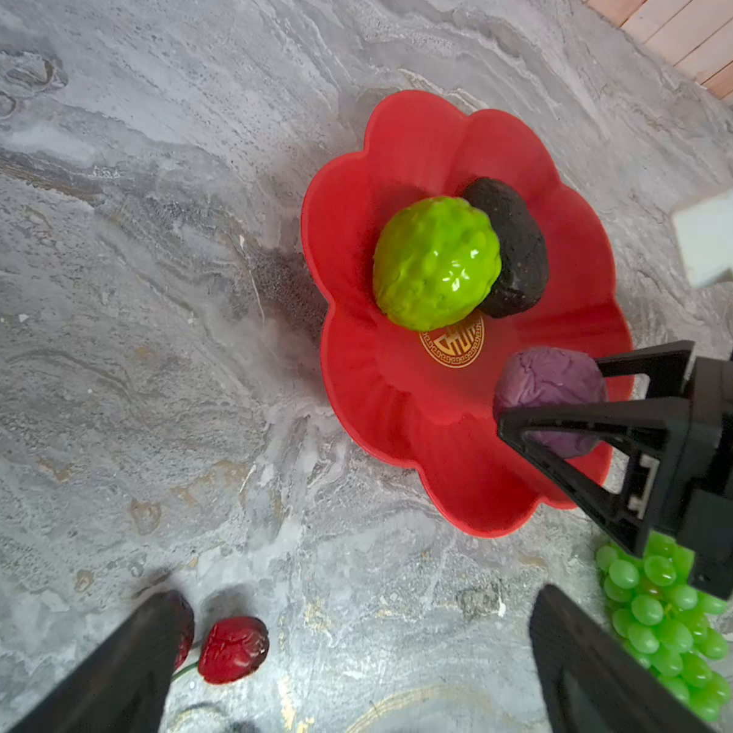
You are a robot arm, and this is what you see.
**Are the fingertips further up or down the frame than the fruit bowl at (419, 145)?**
down

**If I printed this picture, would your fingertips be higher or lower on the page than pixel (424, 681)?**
higher

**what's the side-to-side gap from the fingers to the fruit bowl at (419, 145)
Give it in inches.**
right: 1.8 in

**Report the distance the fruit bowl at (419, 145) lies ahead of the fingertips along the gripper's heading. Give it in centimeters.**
23.5 cm

